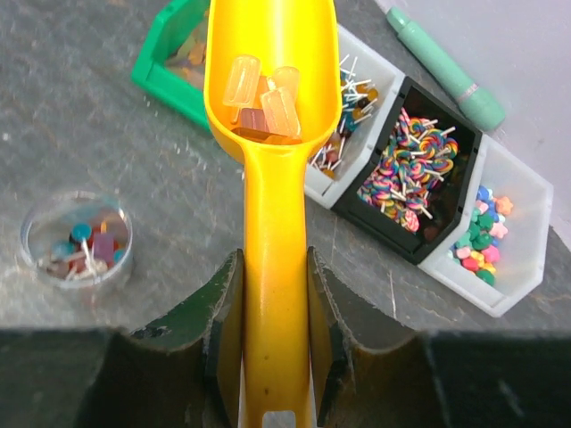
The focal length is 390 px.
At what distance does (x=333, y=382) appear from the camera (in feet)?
0.229

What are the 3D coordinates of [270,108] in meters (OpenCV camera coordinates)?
(-0.007, -0.047, 0.171)

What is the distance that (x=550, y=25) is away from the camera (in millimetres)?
486

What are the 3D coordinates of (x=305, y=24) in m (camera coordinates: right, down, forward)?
(0.010, -0.092, 0.187)

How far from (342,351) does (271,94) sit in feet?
0.446

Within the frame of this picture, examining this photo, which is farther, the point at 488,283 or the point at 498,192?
the point at 498,192

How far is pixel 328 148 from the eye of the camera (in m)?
0.449

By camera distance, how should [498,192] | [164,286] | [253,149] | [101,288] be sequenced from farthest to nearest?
1. [498,192]
2. [164,286]
3. [101,288]
4. [253,149]

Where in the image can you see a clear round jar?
(24, 234)

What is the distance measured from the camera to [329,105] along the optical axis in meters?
0.167

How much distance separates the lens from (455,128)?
1.535 feet

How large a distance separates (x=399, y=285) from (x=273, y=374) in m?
0.353

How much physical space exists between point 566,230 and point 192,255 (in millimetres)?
568

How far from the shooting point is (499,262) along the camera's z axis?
0.481 m

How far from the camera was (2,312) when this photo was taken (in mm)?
300

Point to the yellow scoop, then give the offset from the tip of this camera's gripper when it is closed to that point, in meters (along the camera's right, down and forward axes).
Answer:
[273, 196], offset (-0.001, -0.024, -0.008)

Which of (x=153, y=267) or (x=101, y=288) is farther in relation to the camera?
(x=153, y=267)

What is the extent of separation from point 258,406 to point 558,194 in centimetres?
62.9

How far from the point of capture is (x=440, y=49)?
57.2 centimetres
